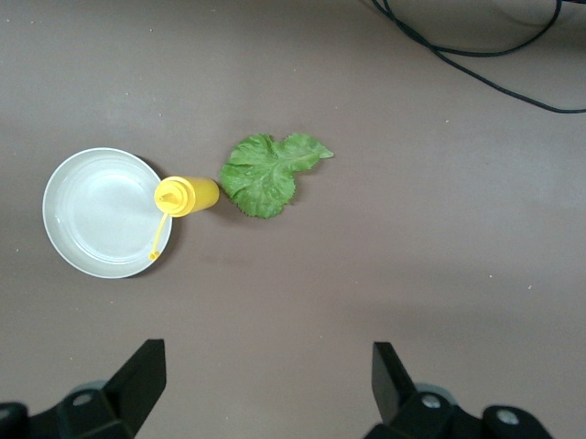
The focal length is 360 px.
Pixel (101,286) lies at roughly 57.3 centimeters from the camera.
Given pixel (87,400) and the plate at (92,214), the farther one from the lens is the plate at (92,214).
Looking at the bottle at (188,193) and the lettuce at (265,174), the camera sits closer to the bottle.
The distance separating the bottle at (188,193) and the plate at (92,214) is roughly 24.2 centimeters.
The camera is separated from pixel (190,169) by 54.7 centimeters.
